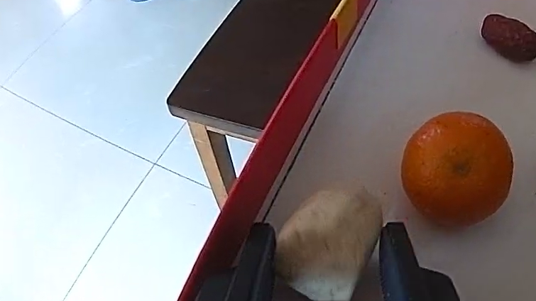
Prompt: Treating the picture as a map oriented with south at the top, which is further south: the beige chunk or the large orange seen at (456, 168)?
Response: the large orange

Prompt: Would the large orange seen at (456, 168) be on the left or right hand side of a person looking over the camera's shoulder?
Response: right

